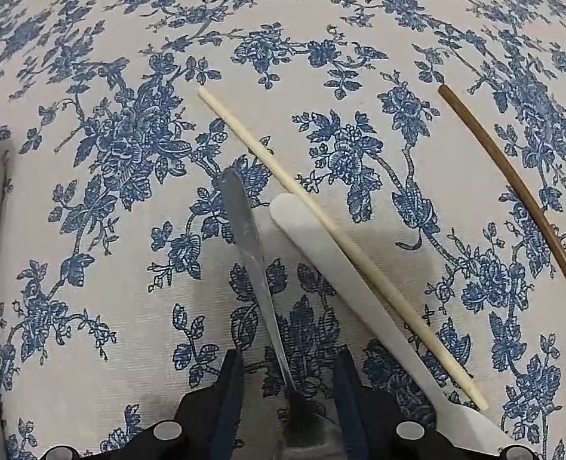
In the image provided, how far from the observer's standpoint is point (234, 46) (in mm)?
193

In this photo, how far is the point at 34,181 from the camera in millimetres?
161

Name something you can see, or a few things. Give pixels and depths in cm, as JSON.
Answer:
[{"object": "metal spoon", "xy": [271, 329], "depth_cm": 12.9}, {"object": "pale chopstick", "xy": [368, 268], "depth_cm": 13.8}, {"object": "white plastic fork", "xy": [350, 300], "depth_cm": 12.9}]

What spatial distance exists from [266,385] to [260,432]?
0.018 m

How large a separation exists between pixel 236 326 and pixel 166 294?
0.101ft

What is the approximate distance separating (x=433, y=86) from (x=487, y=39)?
0.085m

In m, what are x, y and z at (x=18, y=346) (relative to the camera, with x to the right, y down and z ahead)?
(-0.119, 0.048, 0.127)

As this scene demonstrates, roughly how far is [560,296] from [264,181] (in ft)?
0.479

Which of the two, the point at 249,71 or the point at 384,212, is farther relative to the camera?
the point at 249,71

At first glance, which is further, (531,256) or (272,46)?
(272,46)

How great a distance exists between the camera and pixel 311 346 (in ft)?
0.419

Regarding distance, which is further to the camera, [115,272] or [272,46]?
[272,46]

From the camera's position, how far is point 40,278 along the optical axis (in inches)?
5.50

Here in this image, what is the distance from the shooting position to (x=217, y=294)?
13.6cm

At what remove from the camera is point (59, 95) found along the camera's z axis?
0.186 meters

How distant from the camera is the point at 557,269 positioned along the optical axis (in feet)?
0.451

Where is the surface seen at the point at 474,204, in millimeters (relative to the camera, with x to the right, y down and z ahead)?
(86, -13, 150)

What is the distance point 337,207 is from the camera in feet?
0.490
